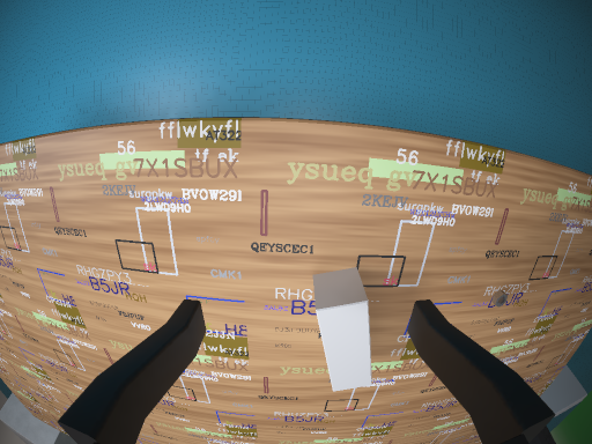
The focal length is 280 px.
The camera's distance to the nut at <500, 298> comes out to 0.24 m.
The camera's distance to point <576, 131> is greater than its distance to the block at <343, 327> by 0.51 m.
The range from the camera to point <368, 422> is 0.34 m.
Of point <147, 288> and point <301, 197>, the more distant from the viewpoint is point <147, 288>.
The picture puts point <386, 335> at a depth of 0.26 m.
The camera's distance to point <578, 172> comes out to 0.19 m.
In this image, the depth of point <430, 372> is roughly 0.29 m.
